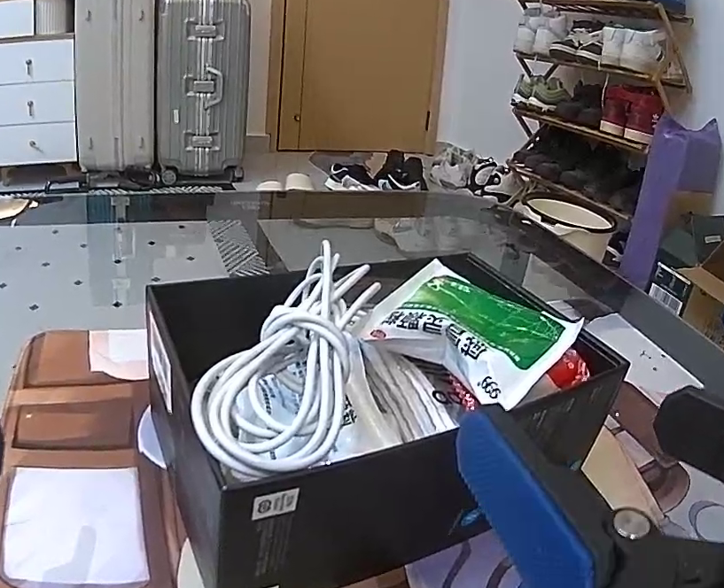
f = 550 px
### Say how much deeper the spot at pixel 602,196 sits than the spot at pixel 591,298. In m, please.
1.16 metres.

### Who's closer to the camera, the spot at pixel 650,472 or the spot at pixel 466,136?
The spot at pixel 650,472.

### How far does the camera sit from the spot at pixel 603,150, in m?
1.78 metres.

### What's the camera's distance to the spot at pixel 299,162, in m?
2.44 metres.

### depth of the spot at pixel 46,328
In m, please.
0.30 metres.

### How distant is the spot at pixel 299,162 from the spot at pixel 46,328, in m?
2.23 metres.

